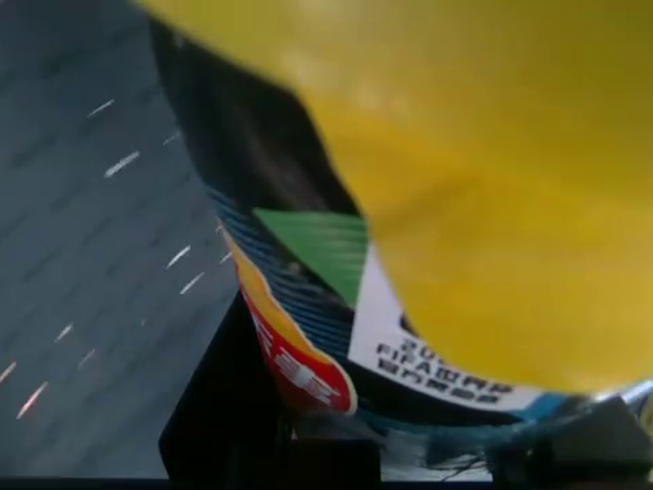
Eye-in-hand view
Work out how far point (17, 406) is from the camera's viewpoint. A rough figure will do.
21 cm from the camera.
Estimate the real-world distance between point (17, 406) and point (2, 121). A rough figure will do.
approx 14 cm
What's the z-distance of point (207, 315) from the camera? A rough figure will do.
Estimated at 29 cm.
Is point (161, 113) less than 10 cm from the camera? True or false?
False
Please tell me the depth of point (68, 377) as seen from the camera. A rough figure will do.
I'd estimate 23 cm.
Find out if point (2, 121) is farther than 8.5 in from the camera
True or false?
False
